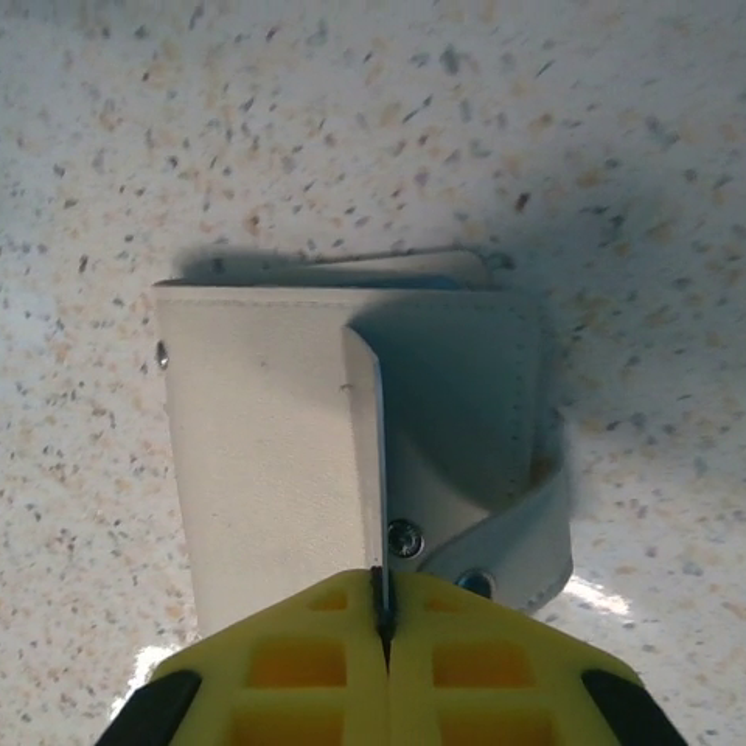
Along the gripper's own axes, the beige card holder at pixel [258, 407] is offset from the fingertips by 1.1in left, 0.3in up and 1.8in forward.
